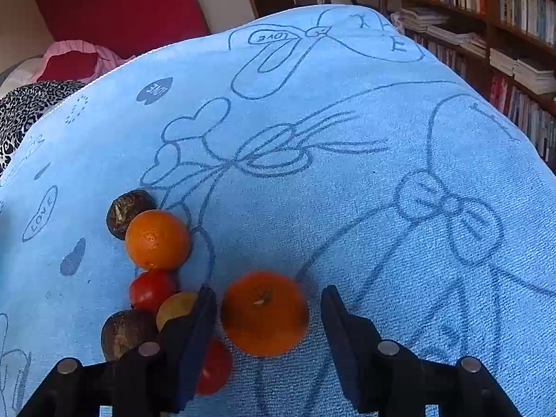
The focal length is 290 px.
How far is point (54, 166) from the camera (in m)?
0.33
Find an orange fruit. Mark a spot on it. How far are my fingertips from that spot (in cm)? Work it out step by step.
Where the fingertips would meet: pixel (270, 298), depth: about 12.9 cm
Orange fruit: pixel (264, 307), depth: about 11.1 cm
Ahead = object depth - fingertip depth = 11.1 - 12.9 = -1.8 cm
Right of the fingertips: about -0.3 cm
Down from the fingertips: about -0.2 cm
Total distance = sqrt(ahead^2 + right^2 + down^2) = sqrt((-1.8)^2 + (-0.3)^2 + (-0.2)^2) = 1.8 cm
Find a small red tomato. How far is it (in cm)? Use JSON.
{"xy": [218, 361], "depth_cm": 11.2}
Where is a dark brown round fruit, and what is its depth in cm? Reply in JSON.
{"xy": [132, 203], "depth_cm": 19.0}
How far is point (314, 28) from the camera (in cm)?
36.3
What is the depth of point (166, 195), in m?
0.21
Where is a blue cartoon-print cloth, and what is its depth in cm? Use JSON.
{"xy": [311, 146], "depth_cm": 20.6}
